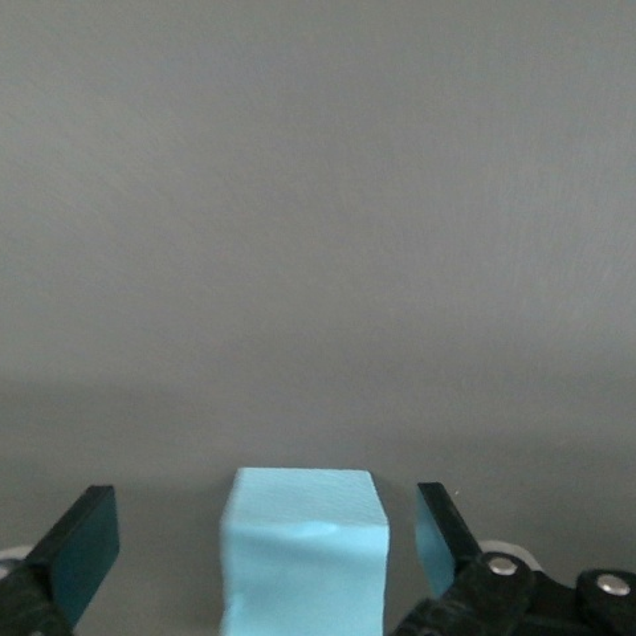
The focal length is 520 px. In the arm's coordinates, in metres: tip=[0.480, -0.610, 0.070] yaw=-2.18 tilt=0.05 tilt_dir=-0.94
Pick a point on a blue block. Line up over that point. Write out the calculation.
Blue block: pixel (304, 533)
Where the gripper would land: (277, 444)
Gap right in the image ≈ 0.012 m
Gap up in the image ≈ -0.022 m
Image right, in the arm's axes = (cos(yaw), sin(yaw)) = (cos(-2.18), sin(-2.18)) = (-0.572, -0.820)
Image up, in the arm's axes = (-sin(yaw), cos(yaw)) = (0.820, -0.572)
Move = gap right · image right + gap up · image up = 0.012 · (-0.572, -0.820) + (-0.022) · (0.820, -0.572) = (-0.025, 0.003) m
Goal = tip + move = (0.480, -0.610) + (-0.025, 0.003) = (0.455, -0.607) m
Distance to move = √((-0.025)² + 0.003²) = 0.025 m
Lined up before the move (within 0.02 m)? 0.025 ≥ 0.02, so no
